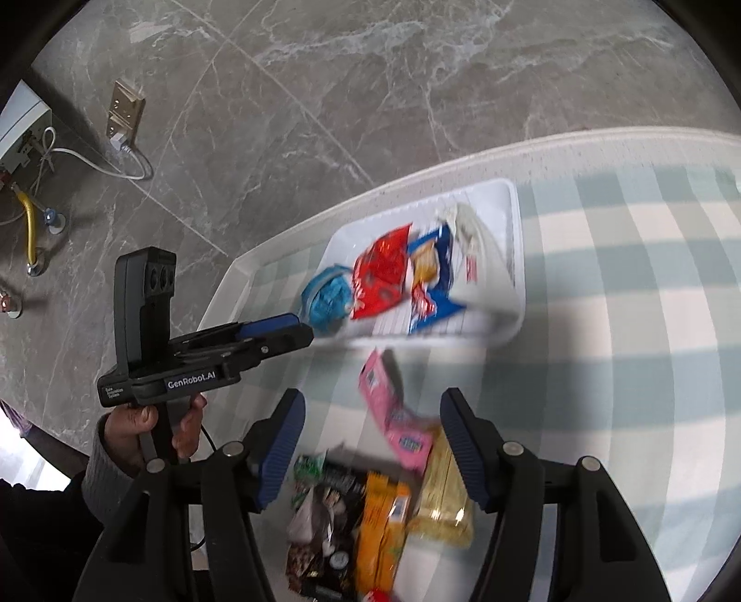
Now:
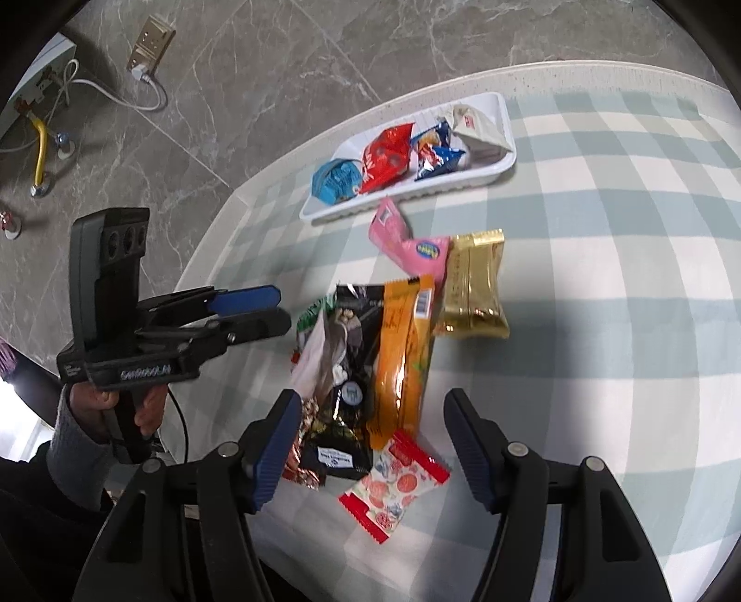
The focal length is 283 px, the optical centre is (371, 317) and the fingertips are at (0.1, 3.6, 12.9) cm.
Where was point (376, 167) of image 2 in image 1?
[367, 298]
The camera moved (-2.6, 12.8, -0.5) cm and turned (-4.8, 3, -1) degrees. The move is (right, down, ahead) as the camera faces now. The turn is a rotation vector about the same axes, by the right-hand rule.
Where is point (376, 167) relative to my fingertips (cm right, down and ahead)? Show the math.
In image 1: (367, 298)
Lens distortion: too large to triangulate
Depth by eye ~ 29.4 cm
Right of the camera ~ 0.6 cm
Down from the camera ~ -17.3 cm
Offset = (right, down, depth) - fingertips = (0.6, -17.3, 29.4) - (0.1, 3.6, 12.9) = (0.5, -20.9, 16.5) cm
If I closed now, would that point be between the fingertips? no
